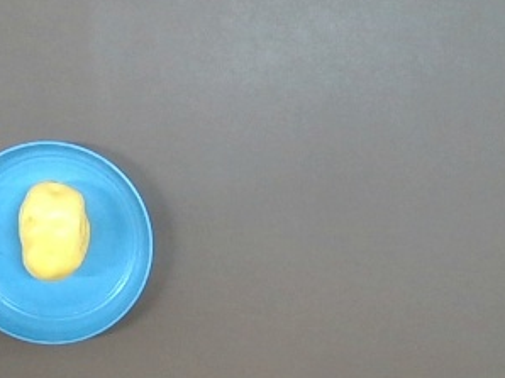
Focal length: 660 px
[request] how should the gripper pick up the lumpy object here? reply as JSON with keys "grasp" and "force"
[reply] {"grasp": "close the fingers across its narrower sides from above", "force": "gentle"}
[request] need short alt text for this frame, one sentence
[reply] A lumpy yellow object sits on a round blue plate at the left of a plain grey-brown surface.
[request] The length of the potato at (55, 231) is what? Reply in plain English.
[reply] 9.1 cm or so.
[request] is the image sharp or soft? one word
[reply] Soft
